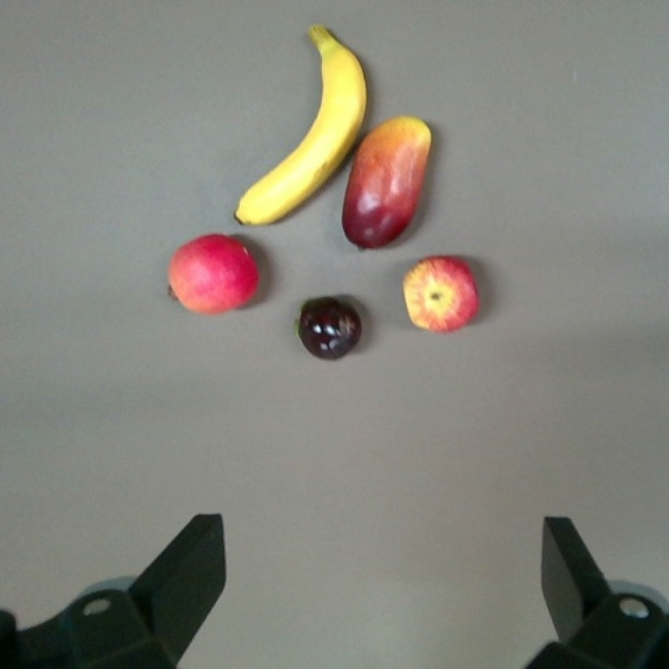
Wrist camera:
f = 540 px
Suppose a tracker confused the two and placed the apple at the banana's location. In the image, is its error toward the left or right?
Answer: left
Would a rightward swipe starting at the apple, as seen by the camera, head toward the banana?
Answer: no
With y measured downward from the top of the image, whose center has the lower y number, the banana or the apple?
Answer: the banana
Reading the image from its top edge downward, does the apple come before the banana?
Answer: no
